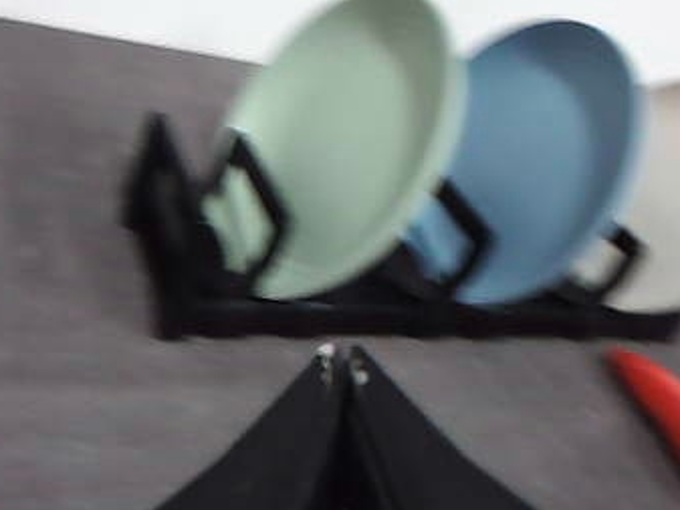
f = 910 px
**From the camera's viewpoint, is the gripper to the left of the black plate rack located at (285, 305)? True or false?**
False.

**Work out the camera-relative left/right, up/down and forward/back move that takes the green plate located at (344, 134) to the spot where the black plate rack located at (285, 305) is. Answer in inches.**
Left 1.3 in / down 4.0 in / back 1.3 in.

